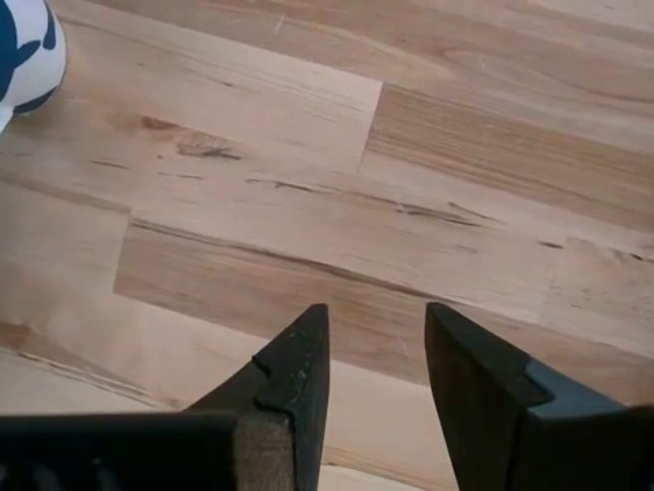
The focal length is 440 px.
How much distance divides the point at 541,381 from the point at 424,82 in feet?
0.54

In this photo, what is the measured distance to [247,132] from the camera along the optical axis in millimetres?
210

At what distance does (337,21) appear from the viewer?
0.661ft

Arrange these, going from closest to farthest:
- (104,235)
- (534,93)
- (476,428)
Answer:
(476,428) → (534,93) → (104,235)

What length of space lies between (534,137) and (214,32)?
15.6 centimetres

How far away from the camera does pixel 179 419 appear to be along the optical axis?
3.6 cm

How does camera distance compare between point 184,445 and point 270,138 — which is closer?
point 184,445

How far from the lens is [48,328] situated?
229mm

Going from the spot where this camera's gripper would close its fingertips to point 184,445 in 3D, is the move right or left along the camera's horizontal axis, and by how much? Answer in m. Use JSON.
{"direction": "left", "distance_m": 0.025}

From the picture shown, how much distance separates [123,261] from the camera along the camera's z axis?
222 mm

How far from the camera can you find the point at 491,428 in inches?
2.76

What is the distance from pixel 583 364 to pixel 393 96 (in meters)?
0.16

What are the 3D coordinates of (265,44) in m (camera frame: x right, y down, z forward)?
(-0.029, -0.093, 0.205)

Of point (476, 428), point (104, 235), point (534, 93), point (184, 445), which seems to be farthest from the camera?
point (104, 235)

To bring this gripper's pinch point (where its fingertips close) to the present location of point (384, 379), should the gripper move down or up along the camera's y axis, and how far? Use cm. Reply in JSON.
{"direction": "down", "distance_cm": 4.7}

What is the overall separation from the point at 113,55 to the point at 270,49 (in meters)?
0.08

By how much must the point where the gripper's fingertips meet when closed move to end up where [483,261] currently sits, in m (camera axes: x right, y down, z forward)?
(0.060, -0.012, 0.097)

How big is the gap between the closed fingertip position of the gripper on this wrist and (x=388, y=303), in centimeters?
10.5

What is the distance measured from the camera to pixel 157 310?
0.22 m

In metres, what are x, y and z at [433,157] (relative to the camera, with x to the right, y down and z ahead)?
(0.050, -0.041, 0.204)

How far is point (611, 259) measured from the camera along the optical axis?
201 millimetres

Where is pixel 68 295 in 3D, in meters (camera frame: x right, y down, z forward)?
(-0.131, 0.025, 0.226)

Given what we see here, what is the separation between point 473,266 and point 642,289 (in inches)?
3.12

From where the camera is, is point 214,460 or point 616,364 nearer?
point 214,460

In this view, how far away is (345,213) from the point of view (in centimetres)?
21.0

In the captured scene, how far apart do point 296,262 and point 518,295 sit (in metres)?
0.11

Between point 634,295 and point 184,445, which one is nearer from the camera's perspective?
point 184,445
